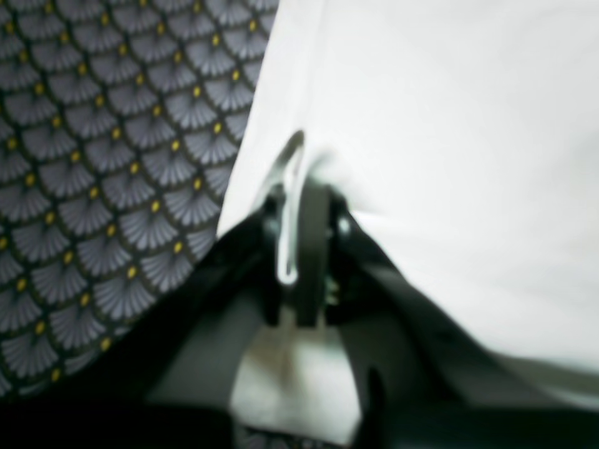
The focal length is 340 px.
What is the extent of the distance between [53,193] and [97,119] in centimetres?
5.3

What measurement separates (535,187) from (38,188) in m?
0.301

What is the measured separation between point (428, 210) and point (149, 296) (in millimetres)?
168

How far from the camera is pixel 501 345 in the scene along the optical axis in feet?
0.586

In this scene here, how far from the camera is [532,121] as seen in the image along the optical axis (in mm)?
215

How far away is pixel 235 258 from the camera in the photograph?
84 mm

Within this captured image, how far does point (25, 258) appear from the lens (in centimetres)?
19.4

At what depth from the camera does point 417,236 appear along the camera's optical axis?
0.635ft

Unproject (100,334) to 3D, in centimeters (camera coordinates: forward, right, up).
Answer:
(18.4, -10.9, -6.0)

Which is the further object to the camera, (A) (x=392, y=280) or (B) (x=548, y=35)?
(B) (x=548, y=35)

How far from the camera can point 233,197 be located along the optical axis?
202mm

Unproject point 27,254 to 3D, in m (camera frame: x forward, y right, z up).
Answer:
(0.195, -0.159, -0.017)

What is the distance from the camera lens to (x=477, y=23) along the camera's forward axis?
226 mm

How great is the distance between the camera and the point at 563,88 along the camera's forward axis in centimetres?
22.1

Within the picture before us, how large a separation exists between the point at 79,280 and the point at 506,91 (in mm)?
285

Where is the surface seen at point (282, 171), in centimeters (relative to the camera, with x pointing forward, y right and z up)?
(20.4, -1.0, 3.2)

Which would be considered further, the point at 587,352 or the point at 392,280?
the point at 587,352

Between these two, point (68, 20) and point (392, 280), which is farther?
point (68, 20)

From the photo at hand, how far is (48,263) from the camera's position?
194mm

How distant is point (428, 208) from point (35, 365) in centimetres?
23.6
